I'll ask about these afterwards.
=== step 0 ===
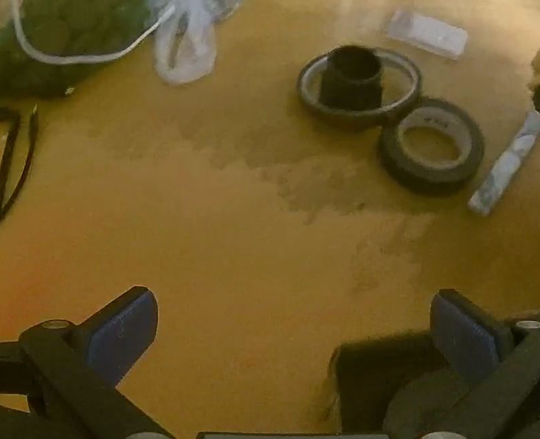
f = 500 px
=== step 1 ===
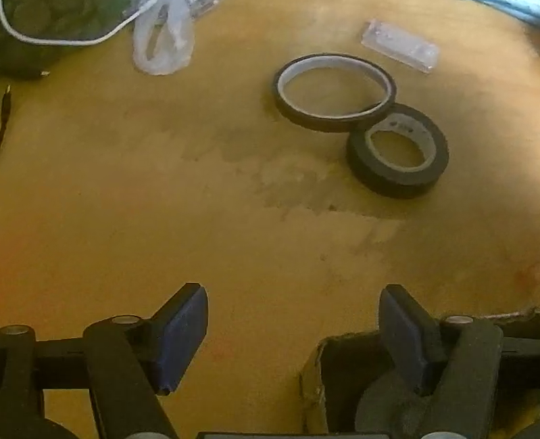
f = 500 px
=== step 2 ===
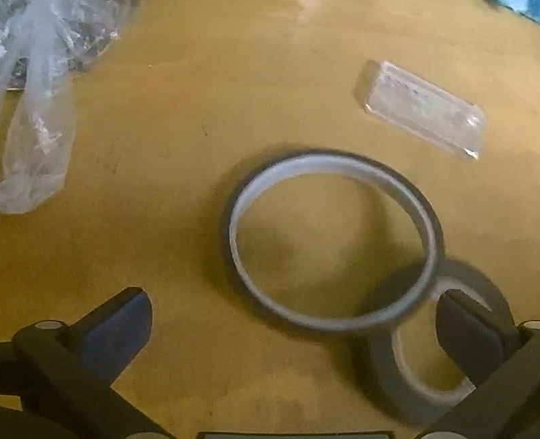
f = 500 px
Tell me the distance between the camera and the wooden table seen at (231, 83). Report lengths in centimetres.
~24.1 cm
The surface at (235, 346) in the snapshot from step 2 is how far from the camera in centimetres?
~19.4 cm
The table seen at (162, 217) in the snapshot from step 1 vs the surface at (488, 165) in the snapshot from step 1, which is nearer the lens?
the table seen at (162, 217) in the snapshot from step 1
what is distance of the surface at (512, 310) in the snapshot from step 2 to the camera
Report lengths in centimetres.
~22.6 cm
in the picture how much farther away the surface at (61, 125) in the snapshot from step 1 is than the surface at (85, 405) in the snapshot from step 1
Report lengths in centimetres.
~8.8 cm
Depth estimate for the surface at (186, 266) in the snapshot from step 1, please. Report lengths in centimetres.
~29.9 cm
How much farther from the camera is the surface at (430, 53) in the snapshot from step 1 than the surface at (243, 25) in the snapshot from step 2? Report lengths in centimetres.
15.4 cm
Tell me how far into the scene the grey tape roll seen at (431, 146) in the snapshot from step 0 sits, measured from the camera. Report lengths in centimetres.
~34.1 cm
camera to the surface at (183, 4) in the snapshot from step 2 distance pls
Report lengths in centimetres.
~25.5 cm
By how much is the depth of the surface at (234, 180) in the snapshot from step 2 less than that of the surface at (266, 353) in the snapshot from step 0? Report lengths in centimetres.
5.6 cm
